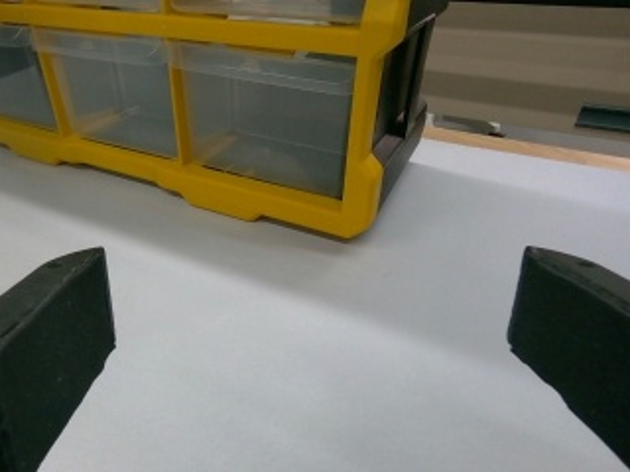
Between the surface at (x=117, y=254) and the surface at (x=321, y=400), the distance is 14.9 cm.
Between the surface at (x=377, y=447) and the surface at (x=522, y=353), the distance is 8.3 cm.
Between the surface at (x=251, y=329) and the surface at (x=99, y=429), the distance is 7.5 cm.
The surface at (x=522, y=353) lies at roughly 9.6 cm from the camera.
